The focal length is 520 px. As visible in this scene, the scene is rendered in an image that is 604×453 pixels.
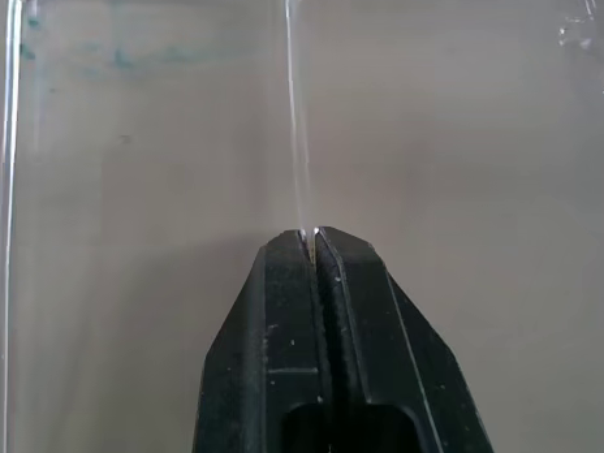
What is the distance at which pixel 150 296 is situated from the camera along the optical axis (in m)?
0.105

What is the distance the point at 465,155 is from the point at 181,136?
2.63 inches

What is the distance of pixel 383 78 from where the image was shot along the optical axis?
0.125m

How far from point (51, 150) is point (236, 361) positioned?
2.89 inches

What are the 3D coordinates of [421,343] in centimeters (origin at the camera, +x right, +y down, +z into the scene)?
(1.5, 1.5, 6.5)

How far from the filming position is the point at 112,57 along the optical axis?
0.377 feet

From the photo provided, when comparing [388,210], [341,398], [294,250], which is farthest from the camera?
[388,210]

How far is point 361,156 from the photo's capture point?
0.389 ft

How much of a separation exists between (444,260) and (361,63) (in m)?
0.051

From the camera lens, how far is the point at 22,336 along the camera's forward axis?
0.327 ft

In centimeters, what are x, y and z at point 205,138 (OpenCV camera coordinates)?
(-2.2, -2.0, 11.4)

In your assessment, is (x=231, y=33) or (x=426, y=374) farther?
(x=231, y=33)

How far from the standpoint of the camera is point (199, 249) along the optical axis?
0.355ft

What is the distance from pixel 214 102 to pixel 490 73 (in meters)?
0.071

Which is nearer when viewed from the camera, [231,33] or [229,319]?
[229,319]

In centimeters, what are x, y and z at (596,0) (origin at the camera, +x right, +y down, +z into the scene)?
(8.1, -6.3, 14.6)

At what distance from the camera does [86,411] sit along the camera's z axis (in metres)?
0.098

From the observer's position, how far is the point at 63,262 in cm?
10.4

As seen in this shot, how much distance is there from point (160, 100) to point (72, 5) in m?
0.032

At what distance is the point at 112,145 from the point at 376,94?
0.204ft

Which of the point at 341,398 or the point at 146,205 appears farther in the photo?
the point at 146,205

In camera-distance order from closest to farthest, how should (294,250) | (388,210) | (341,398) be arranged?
(341,398)
(294,250)
(388,210)

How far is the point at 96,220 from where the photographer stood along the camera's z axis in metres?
0.107
